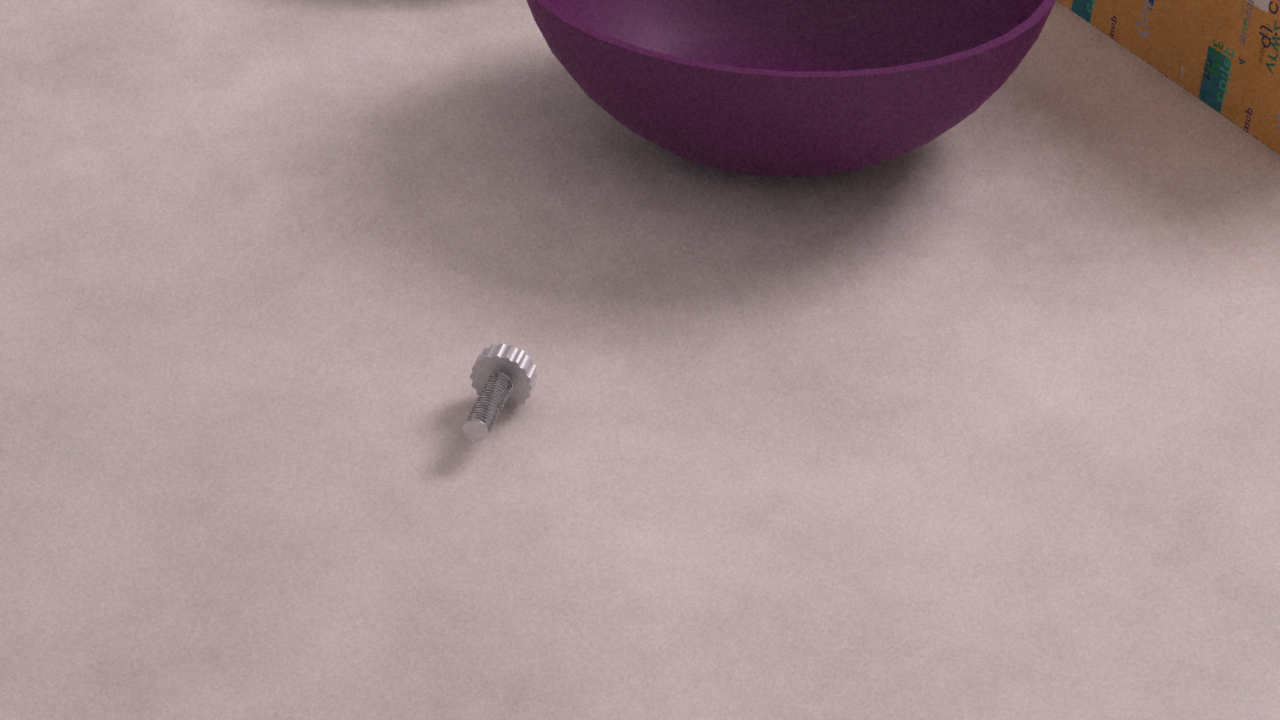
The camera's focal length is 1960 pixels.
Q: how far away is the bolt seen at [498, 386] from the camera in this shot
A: 434 millimeters
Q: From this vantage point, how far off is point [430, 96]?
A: 570 millimeters
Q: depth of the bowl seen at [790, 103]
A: 478 millimeters
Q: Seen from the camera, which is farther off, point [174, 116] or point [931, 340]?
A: Point [174, 116]
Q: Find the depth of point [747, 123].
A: 487 millimeters
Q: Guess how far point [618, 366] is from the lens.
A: 458 millimeters
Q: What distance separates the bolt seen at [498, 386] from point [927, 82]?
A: 135 millimeters
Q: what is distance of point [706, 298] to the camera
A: 483 millimeters
